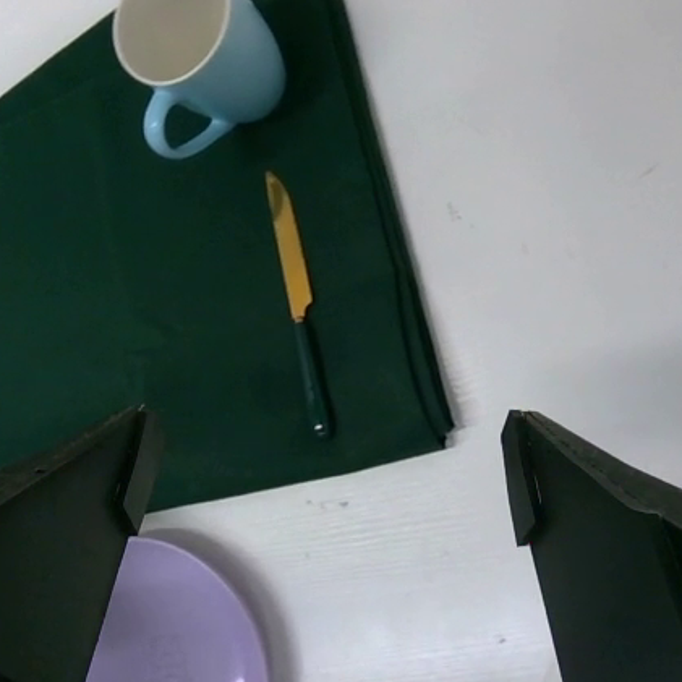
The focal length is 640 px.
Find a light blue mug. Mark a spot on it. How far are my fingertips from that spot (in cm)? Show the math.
Where the fingertips would meet: pixel (327, 423), depth: about 14.9 cm
Light blue mug: pixel (193, 38), depth: about 41.2 cm
Ahead = object depth - fingertip depth = 41.2 - 14.9 = 26.3 cm
Right of the fingertips: about -9.8 cm
Down from the fingertips: about -21.7 cm
Total distance = sqrt(ahead^2 + right^2 + down^2) = sqrt(26.3^2 + (-9.8)^2 + (-21.7)^2) = 35.5 cm
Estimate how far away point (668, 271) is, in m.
0.379
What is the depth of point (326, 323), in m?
0.441
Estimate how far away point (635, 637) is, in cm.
8.5
